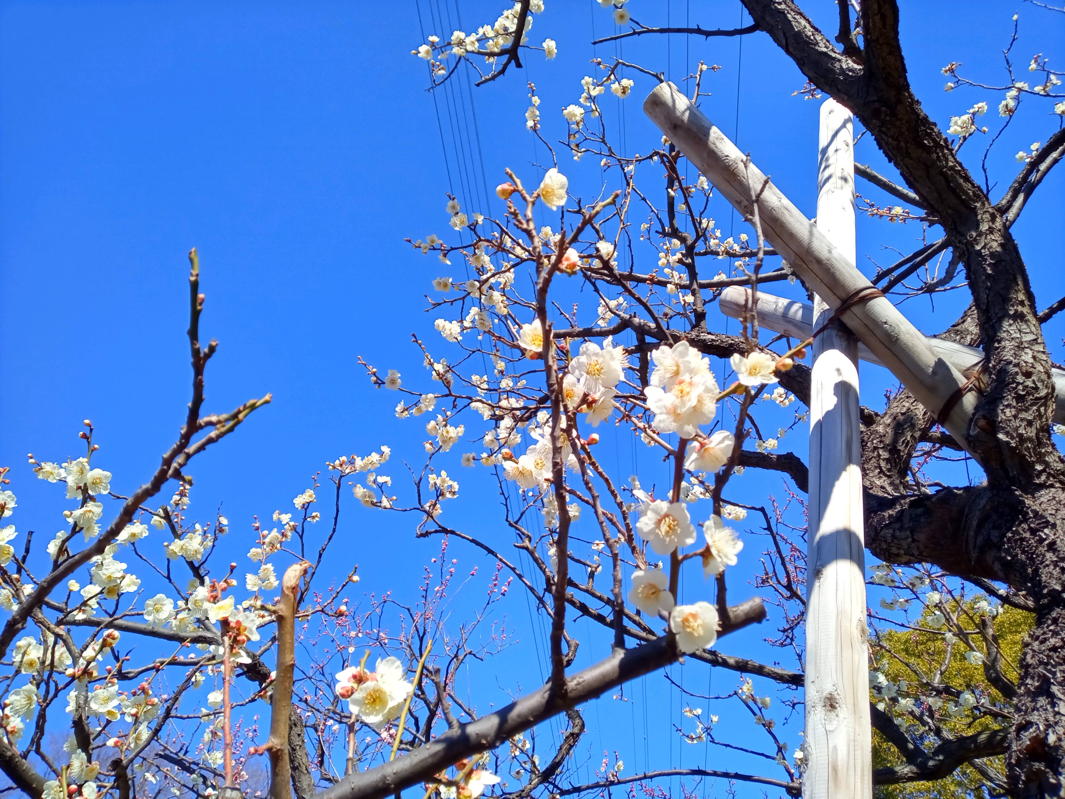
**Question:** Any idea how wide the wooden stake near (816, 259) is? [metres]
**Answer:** 0.09 meters

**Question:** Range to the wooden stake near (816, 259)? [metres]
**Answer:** 1.46 meters

